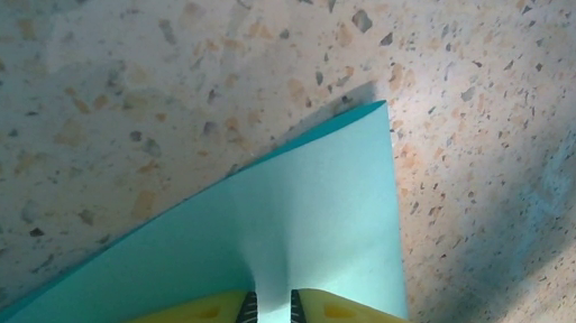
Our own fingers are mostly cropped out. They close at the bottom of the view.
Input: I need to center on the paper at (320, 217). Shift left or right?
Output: right
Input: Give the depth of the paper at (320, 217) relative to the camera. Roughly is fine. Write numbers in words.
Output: four inches
